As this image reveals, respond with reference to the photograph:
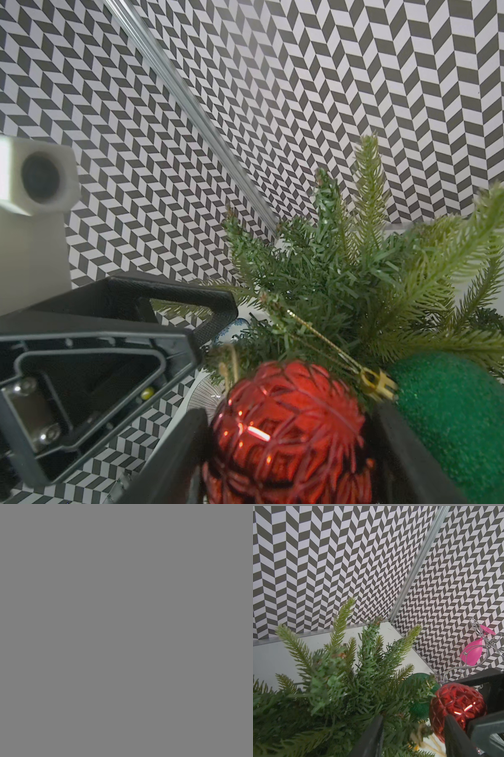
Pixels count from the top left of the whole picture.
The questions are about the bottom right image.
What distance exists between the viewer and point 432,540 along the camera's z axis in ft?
2.126

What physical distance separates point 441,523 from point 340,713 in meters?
0.776

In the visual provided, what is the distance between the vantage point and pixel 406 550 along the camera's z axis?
0.627 m

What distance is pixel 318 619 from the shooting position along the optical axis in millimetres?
598

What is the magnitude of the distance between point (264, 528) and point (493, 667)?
0.860m

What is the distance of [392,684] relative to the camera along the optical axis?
5.70 inches

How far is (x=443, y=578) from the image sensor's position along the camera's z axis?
648 mm

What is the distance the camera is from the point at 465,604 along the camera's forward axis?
59.7 cm

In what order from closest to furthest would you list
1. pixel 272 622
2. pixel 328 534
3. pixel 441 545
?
pixel 328 534 < pixel 272 622 < pixel 441 545

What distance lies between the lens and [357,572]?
0.558 meters

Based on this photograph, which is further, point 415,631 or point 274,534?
point 274,534

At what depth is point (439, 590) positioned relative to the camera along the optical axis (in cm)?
67.4

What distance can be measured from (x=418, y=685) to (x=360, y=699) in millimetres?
56

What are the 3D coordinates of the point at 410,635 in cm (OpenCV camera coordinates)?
(4.4, 0.6, 18.6)

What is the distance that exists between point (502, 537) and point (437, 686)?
63.5 cm

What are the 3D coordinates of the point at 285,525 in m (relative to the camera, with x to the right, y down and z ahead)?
(-0.201, -0.219, 0.372)

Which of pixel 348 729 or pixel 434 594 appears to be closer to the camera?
pixel 348 729
